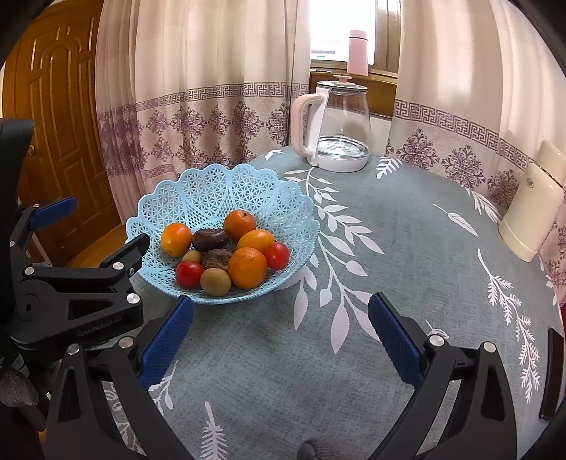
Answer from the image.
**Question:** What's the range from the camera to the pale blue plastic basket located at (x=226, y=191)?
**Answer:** 30.8 centimetres

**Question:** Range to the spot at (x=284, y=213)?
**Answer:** 28.5 centimetres

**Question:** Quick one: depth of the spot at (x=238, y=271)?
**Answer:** 19.1 centimetres

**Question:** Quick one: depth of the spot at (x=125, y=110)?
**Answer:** 91.4 centimetres

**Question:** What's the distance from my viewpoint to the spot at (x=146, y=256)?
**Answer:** 20.1 centimetres

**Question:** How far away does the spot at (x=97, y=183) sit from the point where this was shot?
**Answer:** 120.0 centimetres

